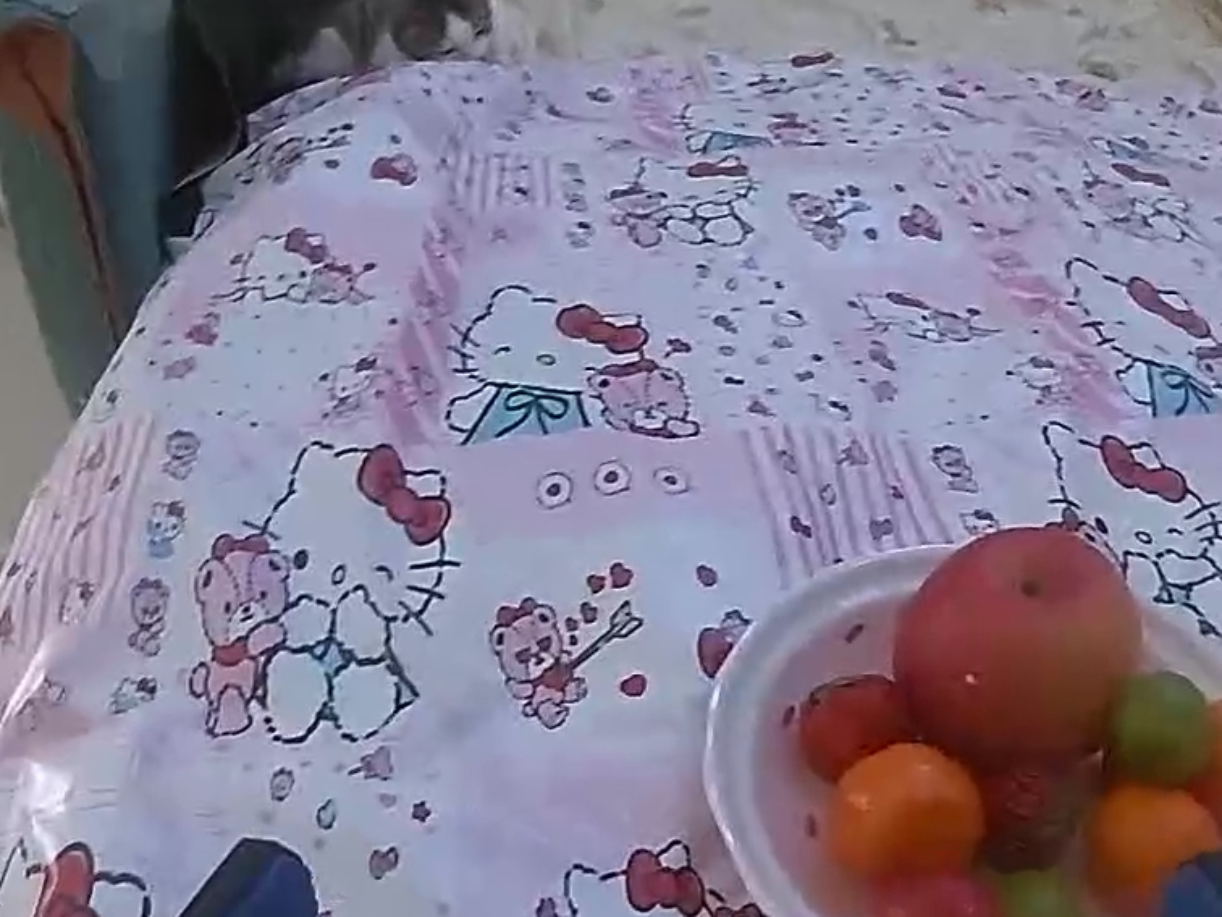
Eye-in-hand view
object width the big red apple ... 7.7 cm
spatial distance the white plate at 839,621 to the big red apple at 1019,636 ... 7.8 cm
